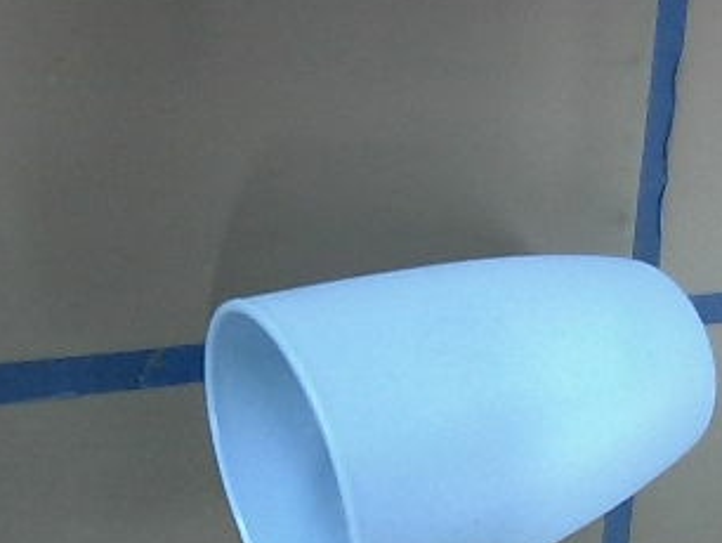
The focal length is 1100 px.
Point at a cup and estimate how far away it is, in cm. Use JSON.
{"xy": [421, 426], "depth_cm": 21.4}
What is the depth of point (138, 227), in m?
0.253
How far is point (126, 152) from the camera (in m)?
0.248
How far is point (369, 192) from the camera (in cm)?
27.5
